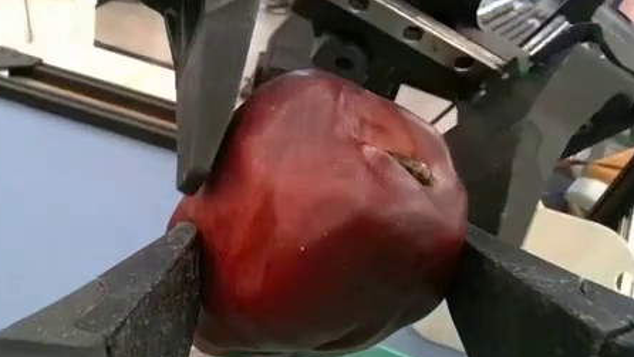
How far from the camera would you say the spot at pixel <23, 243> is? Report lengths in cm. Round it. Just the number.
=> 37
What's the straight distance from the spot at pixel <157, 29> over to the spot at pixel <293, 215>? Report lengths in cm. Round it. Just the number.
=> 289
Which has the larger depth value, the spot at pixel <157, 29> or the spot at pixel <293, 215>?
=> spot at pixel <157, 29>
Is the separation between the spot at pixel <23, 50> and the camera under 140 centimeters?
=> yes
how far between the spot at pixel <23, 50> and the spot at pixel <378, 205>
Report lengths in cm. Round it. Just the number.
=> 65
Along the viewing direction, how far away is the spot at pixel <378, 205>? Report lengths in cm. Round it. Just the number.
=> 8
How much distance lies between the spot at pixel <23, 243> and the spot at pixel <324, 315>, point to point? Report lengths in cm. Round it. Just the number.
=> 37
